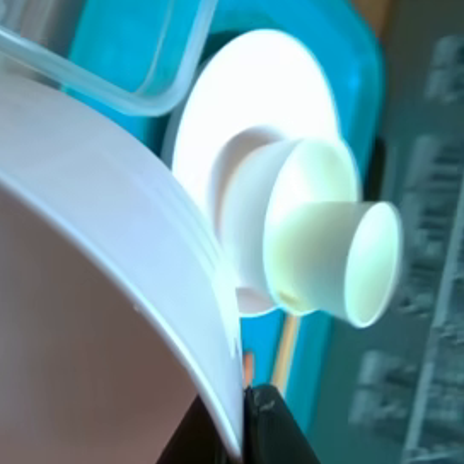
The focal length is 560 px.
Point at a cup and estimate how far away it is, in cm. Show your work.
Pixel: (335, 241)
Edges: (334, 202), (334, 314)
Size in the image = 314 − 202 = 112 px
True size ≈ 6.8 cm
Depth = focal length × true size / size in the image = 560 × 6.8 / 112 = 34.0 cm
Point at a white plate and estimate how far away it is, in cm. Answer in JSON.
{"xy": [260, 103], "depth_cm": 37.0}
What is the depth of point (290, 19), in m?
0.400
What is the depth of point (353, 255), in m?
0.320
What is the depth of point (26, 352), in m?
0.140
